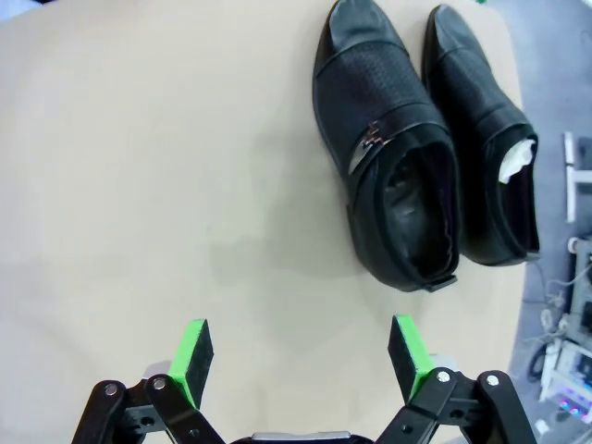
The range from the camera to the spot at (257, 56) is 27.6 cm.
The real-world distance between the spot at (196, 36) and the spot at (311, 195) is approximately 18.4 cm.
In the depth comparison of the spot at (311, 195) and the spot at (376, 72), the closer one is the spot at (376, 72).
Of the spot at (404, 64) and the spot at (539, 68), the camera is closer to the spot at (404, 64).
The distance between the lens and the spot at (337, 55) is 26.1 cm.
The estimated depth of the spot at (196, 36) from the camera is 26.3 cm.
